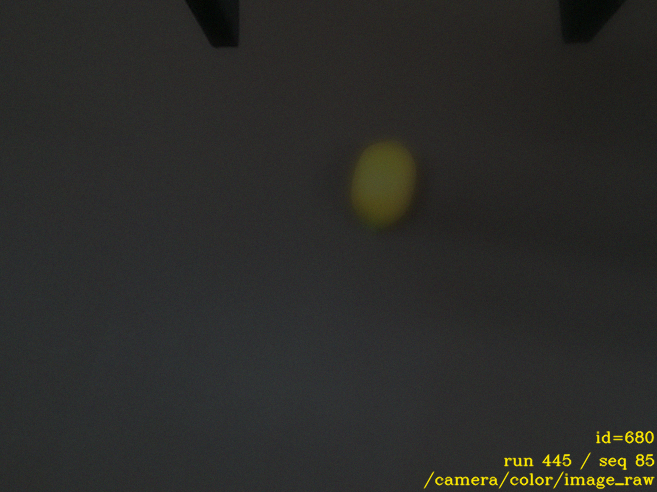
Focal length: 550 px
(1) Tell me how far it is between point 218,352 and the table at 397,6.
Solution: 0.426 metres.
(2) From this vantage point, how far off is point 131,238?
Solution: 0.582 metres.
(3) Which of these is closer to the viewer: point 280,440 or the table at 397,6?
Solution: Point 280,440.
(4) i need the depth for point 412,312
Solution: 0.542 metres.
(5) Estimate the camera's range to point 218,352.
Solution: 0.551 metres.
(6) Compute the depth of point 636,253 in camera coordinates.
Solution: 0.533 metres.
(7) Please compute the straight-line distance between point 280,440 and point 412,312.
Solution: 0.178 metres.
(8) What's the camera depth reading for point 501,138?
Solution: 0.568 metres.
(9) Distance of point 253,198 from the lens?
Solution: 0.579 metres.
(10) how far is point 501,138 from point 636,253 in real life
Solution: 0.181 metres.
